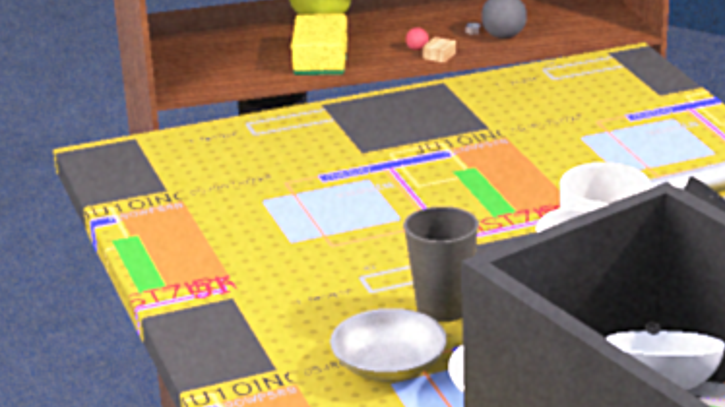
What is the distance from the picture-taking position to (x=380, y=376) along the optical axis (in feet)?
4.973

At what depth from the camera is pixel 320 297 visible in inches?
65.72

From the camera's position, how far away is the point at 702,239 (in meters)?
1.343

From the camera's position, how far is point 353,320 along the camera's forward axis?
5.203ft

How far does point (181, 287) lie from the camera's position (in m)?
1.694

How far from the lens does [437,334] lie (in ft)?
5.147

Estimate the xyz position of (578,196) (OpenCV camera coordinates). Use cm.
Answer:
(19.9, -0.7, 165.1)

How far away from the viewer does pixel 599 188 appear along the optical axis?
5.428ft

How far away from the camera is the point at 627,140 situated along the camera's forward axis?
1932 mm

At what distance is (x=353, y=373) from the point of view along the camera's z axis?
5.032ft
